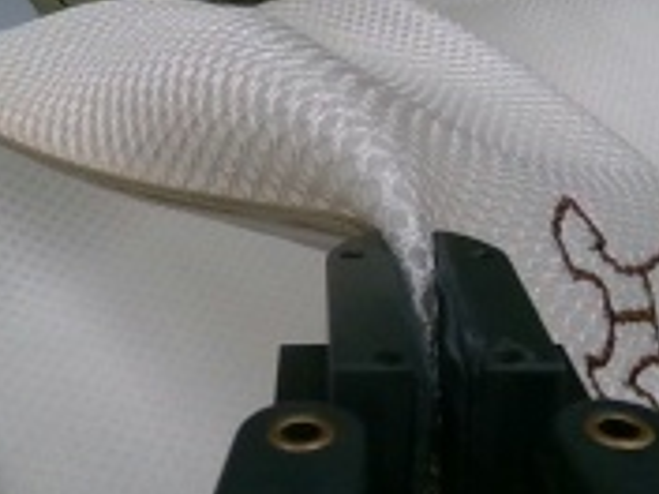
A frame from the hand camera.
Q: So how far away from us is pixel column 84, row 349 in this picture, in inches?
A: 8.2 inches
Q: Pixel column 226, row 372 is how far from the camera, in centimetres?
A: 20.8 centimetres
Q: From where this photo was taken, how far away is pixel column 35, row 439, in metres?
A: 0.193 metres
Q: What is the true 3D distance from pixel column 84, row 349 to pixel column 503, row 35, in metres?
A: 0.212 metres
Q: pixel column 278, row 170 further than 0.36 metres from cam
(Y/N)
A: N
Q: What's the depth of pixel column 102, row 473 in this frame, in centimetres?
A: 19.0 centimetres
